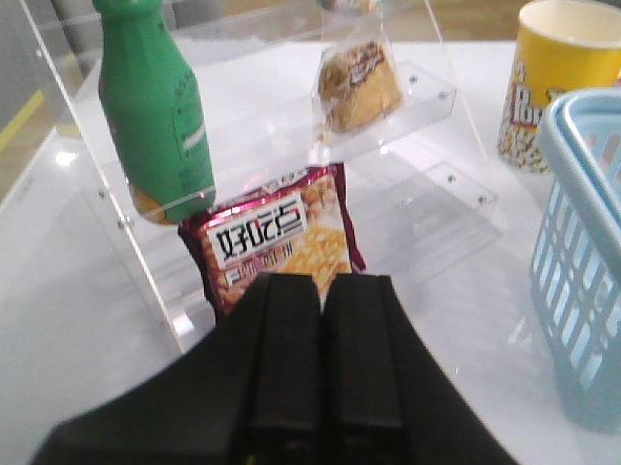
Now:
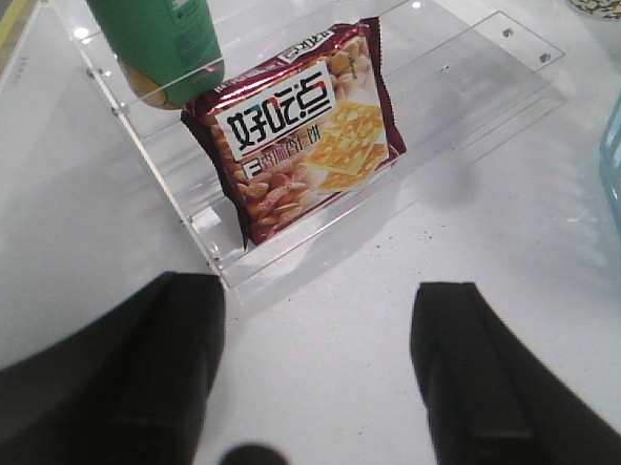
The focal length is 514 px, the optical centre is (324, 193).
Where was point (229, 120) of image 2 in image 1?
[218, 235]
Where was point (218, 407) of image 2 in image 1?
out of view
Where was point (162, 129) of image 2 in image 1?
[155, 242]
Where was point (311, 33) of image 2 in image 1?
[289, 171]
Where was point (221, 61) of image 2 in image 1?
[213, 189]
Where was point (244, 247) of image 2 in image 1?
hidden
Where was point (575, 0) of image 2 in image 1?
[506, 157]
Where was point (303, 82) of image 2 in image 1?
[281, 208]
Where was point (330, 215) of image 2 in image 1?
hidden
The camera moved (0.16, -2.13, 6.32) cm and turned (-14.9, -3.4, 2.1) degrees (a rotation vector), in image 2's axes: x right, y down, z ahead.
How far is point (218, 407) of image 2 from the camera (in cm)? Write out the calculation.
In image 1: out of view, so can't triangulate
Depth ≈ 33.3 cm
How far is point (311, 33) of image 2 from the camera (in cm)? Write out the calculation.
In image 1: (289, 171)
Lens distortion: small
With the camera's turn undone = (289, 171) rotated by (14.9, 3.4, -2.1) degrees = (315, 33)
Shift in x = 315 - 311 = 4 px, too small to triangulate
Depth ≈ 53.2 cm
